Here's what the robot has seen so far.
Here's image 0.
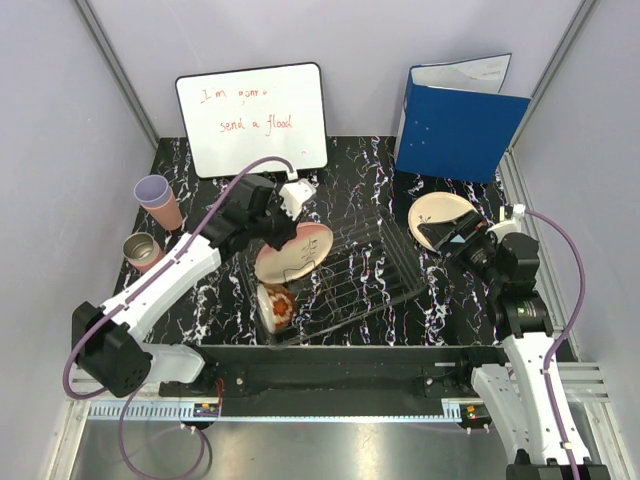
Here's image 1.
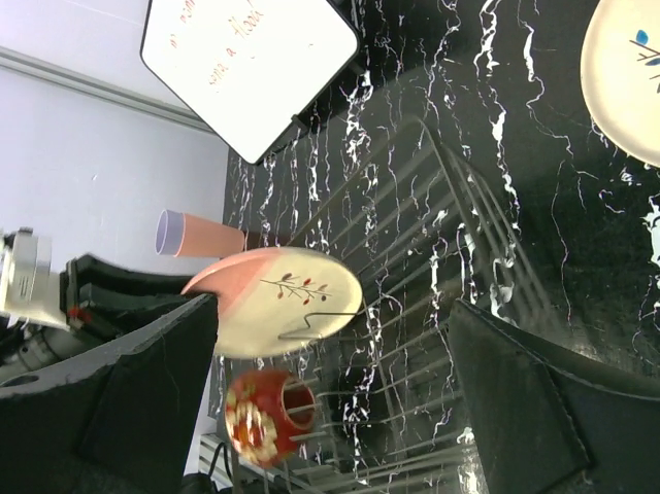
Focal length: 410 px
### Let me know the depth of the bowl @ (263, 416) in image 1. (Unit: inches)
17.3 inches

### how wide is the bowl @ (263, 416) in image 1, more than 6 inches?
Nope

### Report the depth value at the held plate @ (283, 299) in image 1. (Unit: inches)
17.7 inches

